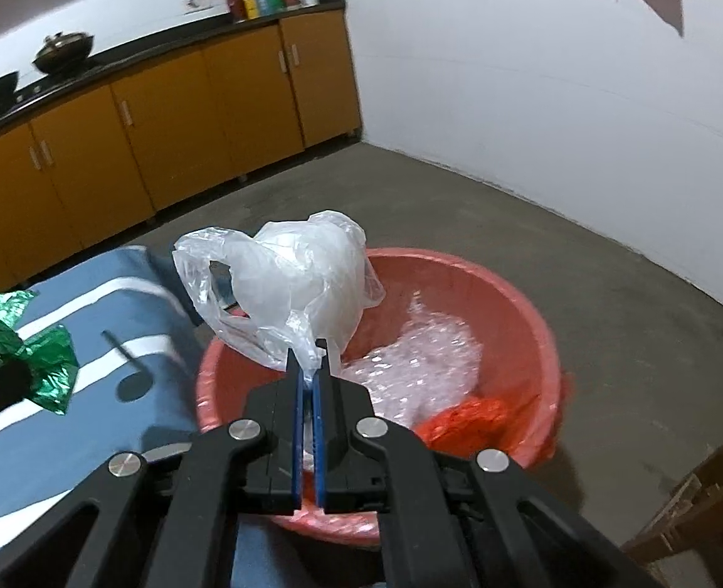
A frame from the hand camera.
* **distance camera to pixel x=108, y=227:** 139.2 cm
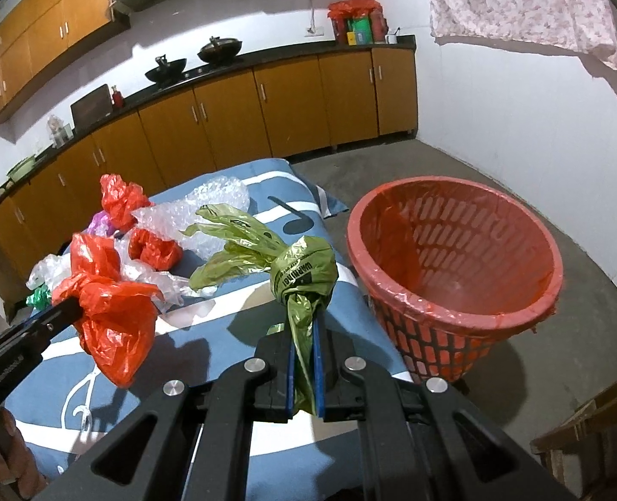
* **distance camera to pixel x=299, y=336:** 9.7 cm
